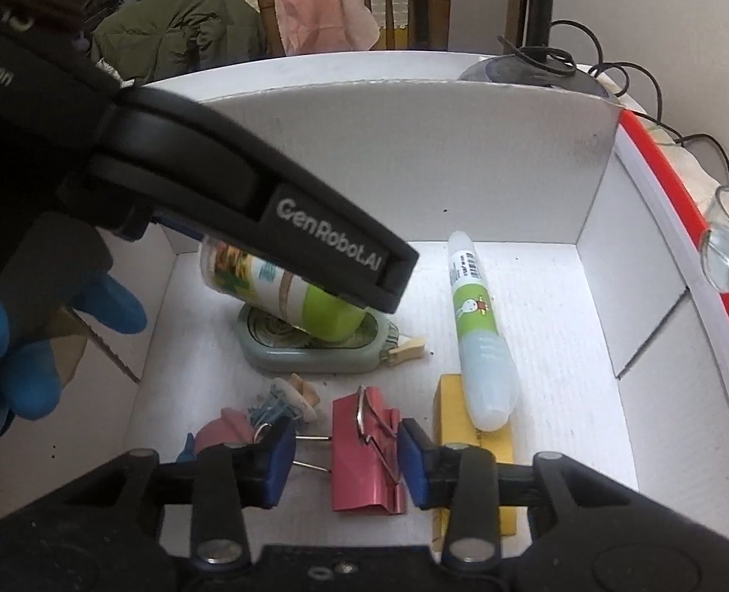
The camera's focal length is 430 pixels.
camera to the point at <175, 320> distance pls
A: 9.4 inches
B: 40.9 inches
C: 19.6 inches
A
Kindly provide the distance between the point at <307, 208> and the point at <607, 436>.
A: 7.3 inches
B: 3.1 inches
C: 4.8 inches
A
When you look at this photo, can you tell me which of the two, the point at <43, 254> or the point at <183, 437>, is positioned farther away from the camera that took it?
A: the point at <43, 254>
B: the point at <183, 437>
B
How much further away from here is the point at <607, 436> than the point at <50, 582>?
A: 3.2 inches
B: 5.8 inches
B
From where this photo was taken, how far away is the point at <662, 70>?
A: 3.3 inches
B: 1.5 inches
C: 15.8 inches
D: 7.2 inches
C
